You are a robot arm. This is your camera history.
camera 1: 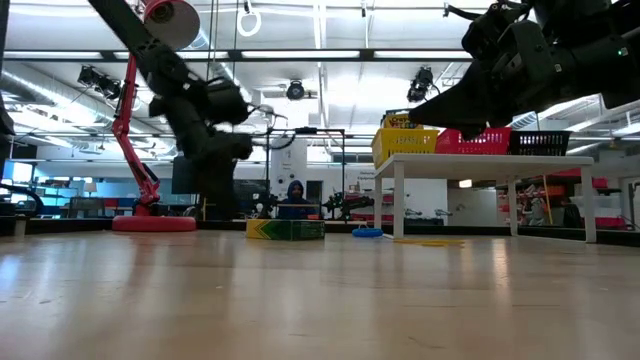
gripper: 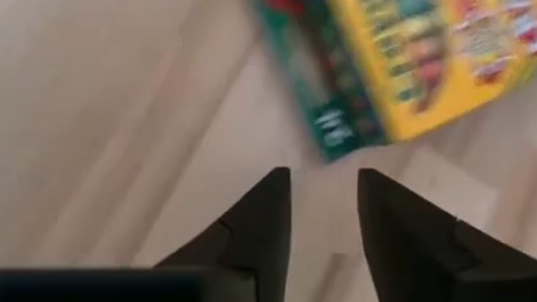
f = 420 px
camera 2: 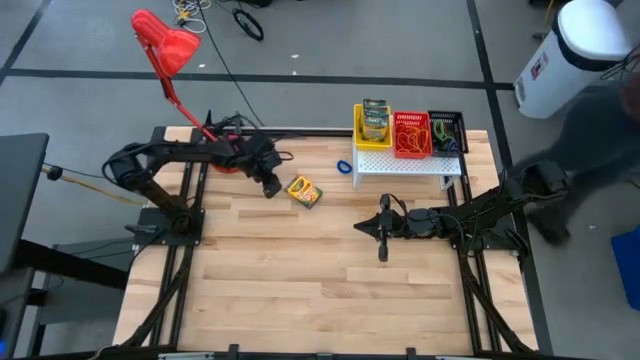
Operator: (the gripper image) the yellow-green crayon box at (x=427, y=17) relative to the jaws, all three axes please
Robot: Right by 3.6 cm, up by 3.9 cm, forward by 4.6 cm
